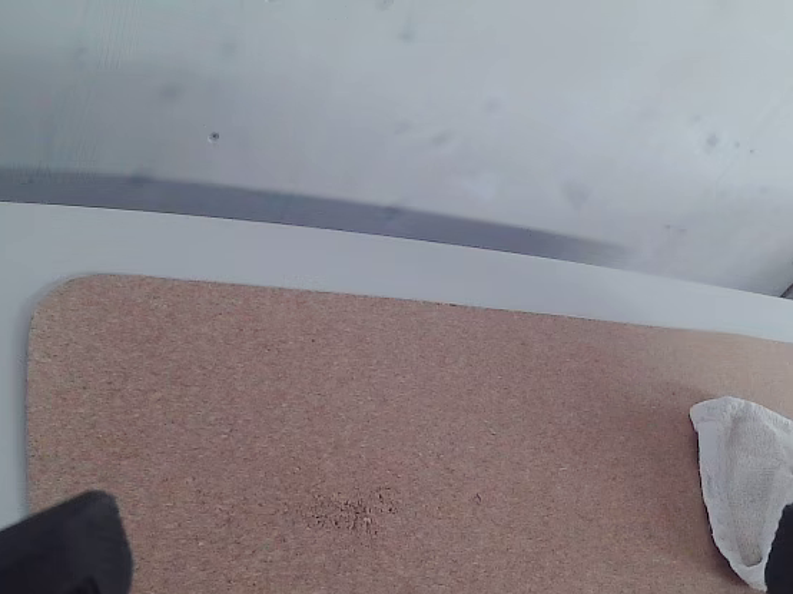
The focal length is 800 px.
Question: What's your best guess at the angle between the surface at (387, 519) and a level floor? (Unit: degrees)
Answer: 0

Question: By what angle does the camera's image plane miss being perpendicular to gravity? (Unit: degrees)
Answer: 51

